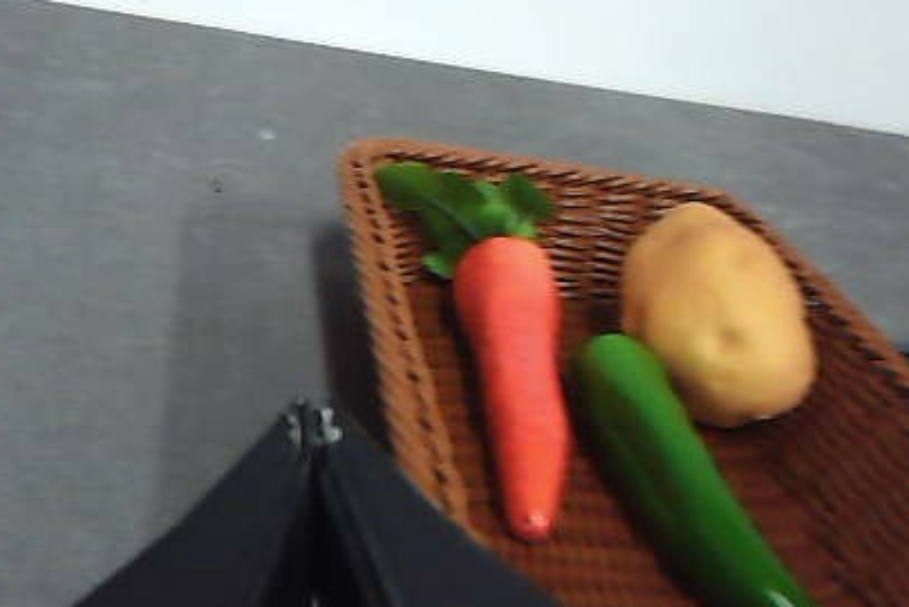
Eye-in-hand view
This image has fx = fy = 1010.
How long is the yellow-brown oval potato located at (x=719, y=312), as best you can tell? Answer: approximately 8.7 centimeters
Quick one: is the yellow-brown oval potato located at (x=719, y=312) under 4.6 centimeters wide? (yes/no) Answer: no
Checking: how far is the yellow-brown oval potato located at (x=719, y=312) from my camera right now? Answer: approximately 36.2 centimeters
